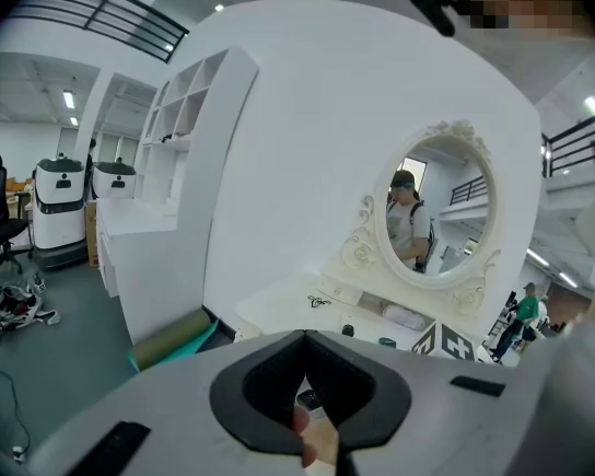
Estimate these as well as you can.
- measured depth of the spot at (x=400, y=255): 60 cm
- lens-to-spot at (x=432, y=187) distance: 57 cm
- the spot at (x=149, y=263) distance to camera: 70 cm
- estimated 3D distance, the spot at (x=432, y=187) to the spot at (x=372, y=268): 43 cm
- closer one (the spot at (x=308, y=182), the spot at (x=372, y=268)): the spot at (x=372, y=268)
